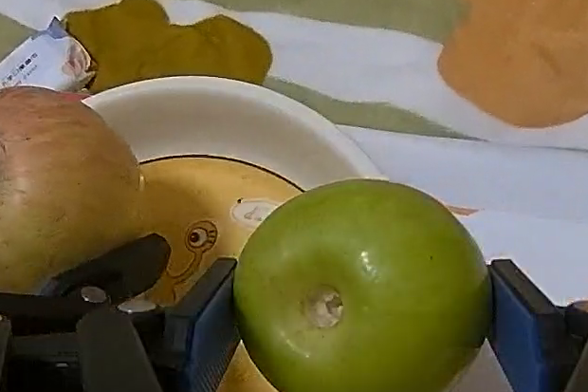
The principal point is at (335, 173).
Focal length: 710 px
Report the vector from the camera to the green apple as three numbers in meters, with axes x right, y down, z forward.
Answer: (0.001, 0.032, 0.114)
